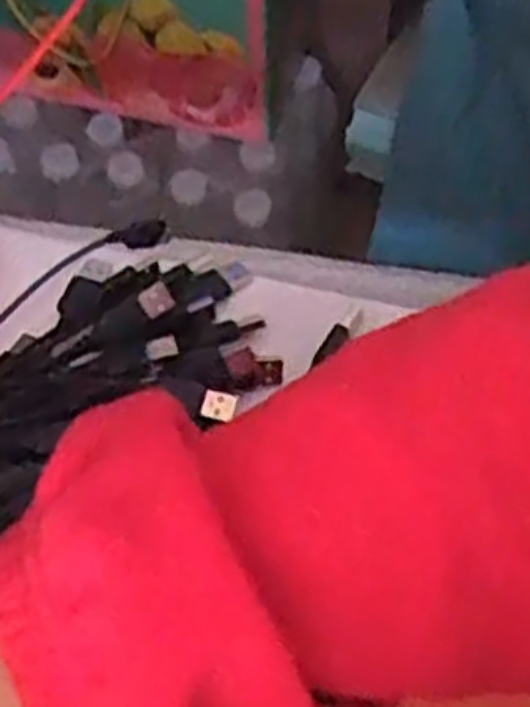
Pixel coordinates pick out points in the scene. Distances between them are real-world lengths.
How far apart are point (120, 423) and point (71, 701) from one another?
2.92 inches

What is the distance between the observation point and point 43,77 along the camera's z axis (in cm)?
93.0

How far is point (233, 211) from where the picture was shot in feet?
2.88

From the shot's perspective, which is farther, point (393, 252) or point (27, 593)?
point (393, 252)

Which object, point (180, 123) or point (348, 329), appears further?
point (180, 123)

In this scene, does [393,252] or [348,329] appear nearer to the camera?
[348,329]

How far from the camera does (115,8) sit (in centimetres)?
83.2

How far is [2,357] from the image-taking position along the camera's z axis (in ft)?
1.49

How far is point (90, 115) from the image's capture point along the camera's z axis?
36.89 inches

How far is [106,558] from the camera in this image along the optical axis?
263mm

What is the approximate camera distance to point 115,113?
36.30 inches

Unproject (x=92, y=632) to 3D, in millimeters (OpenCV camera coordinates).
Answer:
(-43, 69, 266)

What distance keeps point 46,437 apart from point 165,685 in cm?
16.1

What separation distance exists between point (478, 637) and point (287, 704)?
5.6 centimetres

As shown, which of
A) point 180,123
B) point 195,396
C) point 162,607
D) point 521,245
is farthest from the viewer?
point 180,123

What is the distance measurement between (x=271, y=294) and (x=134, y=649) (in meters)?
0.23

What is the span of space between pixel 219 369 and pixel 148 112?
1.723ft

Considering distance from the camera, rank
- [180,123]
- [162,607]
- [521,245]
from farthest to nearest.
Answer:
[180,123], [521,245], [162,607]

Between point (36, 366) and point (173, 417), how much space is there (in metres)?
0.15

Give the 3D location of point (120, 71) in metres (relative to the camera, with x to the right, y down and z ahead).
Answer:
(-0.119, -0.233, 0.881)

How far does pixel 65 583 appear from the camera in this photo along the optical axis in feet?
0.88

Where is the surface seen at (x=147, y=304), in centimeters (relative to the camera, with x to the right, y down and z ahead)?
(-4.9, -2.1, 44.8)

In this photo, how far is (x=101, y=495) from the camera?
10.61 inches
